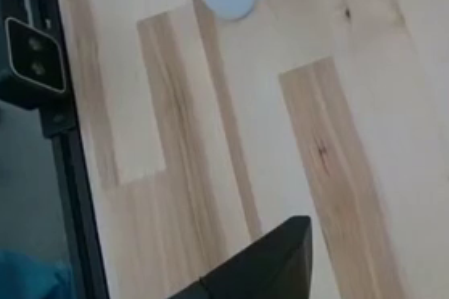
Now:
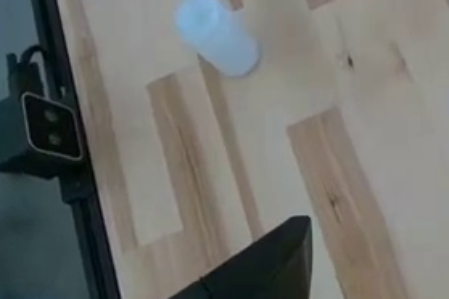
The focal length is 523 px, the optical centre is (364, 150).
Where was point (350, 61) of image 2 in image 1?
[347, 13]
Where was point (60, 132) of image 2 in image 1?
[44, 62]
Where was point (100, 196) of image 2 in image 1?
[82, 132]
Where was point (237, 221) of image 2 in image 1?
[223, 167]
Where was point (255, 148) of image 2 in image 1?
[245, 93]
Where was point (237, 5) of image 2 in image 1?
out of view
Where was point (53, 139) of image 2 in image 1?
[37, 68]
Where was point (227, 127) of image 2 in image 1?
[218, 71]
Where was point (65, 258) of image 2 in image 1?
[36, 210]
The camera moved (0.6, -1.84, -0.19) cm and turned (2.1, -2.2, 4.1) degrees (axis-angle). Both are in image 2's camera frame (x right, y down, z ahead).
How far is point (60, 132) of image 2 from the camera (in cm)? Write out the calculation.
Match in image 1: (44, 62)
Lens distortion: too large to triangulate
Estimated depth ≈ 34.8 cm
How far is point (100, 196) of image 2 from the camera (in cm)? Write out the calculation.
Match in image 1: (82, 132)
Lens distortion: small
Without the rotation = (82, 132) rotated by (-2.1, 2.2, -4.1) degrees = (107, 170)
Disparity in y = 170 - 196 = -26 px
Pixels from centre = 170 - 150 = 20 px
Depth = (focal length * move down - pixels from centre * move ahead) / disparity = (523 * (-1.84) - 20 * (-0.19)) / (-26) = (-962.32 - (-3.8)) / (-26) = -958.52 / (-26) = 36.9 cm
